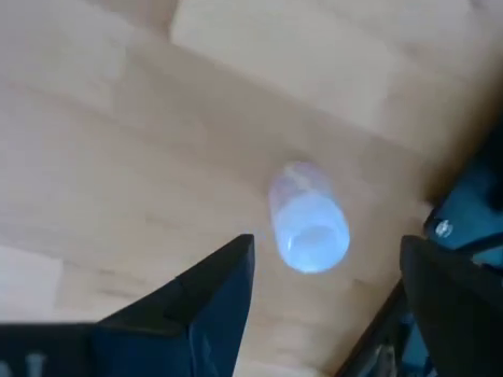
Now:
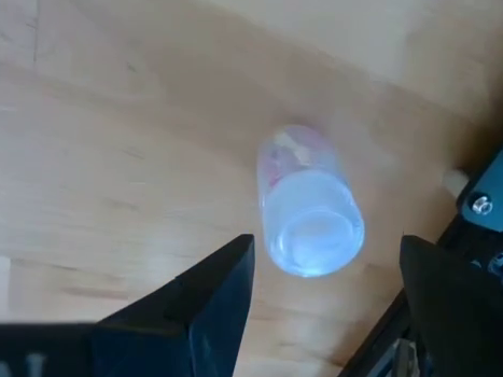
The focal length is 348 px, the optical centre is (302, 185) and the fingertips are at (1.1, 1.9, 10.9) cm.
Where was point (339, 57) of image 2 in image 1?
[335, 113]
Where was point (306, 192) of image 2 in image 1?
[309, 209]
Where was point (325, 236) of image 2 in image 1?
[320, 244]
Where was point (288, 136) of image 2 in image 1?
[292, 169]
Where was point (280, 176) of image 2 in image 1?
[287, 198]
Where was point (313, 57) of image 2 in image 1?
[316, 113]
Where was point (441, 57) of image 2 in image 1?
[411, 115]
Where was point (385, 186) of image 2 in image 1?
[368, 212]
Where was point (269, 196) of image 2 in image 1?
[282, 212]
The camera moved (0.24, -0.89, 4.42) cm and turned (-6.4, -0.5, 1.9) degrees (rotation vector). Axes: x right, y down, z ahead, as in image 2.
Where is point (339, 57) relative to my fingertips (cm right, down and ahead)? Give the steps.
Same point in image 1: (335, 113)
Lens distortion: small
With the camera's turn undone = (335, 113) rotated by (6.4, 0.5, -1.9) degrees = (336, 70)
Shift in y = 70 - 57 = 13 px
Pixels from centre = 70 - 185 = -115 px
Depth = (focal length * move down - pixels from centre * move ahead) / shift = (348 * (-0.89) - (-115) * 4.42) / 13 = (-309.72 - (-508.3)) / 13 = 198.58 / 13 = 15.3 cm
Right of the camera = (x - centre x) * depth / focal length = (339 - 302) * 15.3 / 348 = 1.6 cm
Down from the camera = (y - centre y) * depth / focal length = (57 - 185) * 15.3 / 348 = -5.6 cm
From the fingertips = (right, down, depth) - fingertips = (1.6, -5.6, 15.3) - (1.1, 1.9, 10.9) = (0.5, -7.5, 4.4) cm
Would closing now pinch that exact spot? no
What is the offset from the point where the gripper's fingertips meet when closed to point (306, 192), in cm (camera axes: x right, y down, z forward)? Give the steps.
Same point in image 1: (309, 209)
Lens distortion: small
With the camera's turn undone = (309, 209) rotated by (6.4, 0.5, -1.9) degrees = (312, 170)
Shift in y = 170 - 192 = -22 px
Pixels from centre = 170 - 185 = -15 px
Depth = (focal length * move down - pixels from centre * move ahead) / shift = (348 * (-0.89) - (-15) * 4.42) / (-22) = (-309.72 - (-66.3)) / (-22) = -243.42 / (-22) = 11.1 cm
Right of the camera = (x - centre x) * depth / focal length = (306 - 302) * 11.1 / 348 = 0.1 cm
Down from the camera = (y - centre y) * depth / focal length = (192 - 185) * 11.1 / 348 = 0.2 cm
From the fingertips = (right, down, depth) - fingertips = (0.1, 0.2, 11.1) - (1.1, 1.9, 10.9) = (-1.0, -1.7, 0.2) cm
Would closing now pinch that exact spot? maybe
